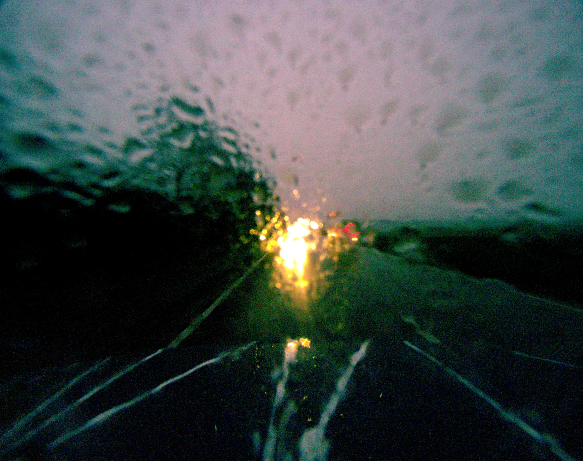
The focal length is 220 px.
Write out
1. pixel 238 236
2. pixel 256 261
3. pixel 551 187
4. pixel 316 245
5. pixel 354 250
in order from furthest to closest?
pixel 238 236, pixel 316 245, pixel 354 250, pixel 256 261, pixel 551 187

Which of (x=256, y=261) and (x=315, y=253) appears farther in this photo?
(x=315, y=253)

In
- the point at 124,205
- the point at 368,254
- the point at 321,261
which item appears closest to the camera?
the point at 124,205

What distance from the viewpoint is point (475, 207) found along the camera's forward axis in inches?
81.4

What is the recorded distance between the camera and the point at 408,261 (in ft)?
36.0

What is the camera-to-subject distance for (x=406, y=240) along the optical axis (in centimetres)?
3514

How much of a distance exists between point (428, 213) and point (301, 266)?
7510 mm

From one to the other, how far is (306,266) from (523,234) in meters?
54.6

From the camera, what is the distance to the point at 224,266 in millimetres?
11068

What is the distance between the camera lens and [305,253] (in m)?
14.0

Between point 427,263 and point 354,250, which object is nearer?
point 427,263

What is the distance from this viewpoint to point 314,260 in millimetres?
10806

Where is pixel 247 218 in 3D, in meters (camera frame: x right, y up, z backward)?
(-7.53, 2.06, -37.91)

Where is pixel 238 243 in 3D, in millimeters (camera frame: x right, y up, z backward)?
(-6619, -1614, -27248)

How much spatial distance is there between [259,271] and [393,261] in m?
6.35

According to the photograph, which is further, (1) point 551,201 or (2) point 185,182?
(2) point 185,182

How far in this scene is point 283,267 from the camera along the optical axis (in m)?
9.18

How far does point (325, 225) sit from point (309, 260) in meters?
8.38

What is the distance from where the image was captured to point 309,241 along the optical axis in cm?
2424

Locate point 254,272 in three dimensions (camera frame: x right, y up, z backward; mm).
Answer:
(-1414, -1618, -8424)

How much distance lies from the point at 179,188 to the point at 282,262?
44.4 feet

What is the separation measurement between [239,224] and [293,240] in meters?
11.1

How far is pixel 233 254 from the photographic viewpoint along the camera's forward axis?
17098 mm
